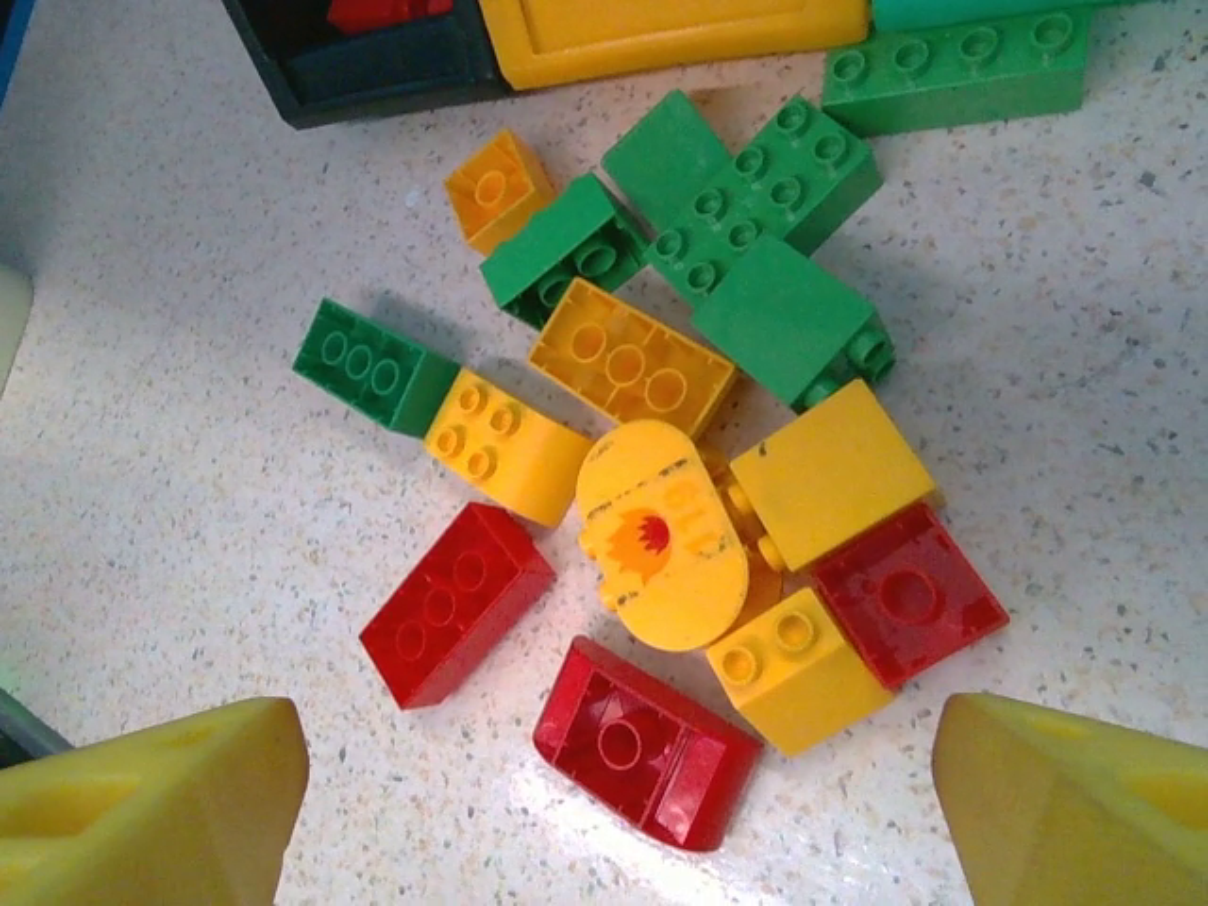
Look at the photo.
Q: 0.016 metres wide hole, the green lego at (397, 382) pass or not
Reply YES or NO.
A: NO
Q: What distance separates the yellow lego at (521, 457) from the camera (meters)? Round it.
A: Depth: 0.23 metres.
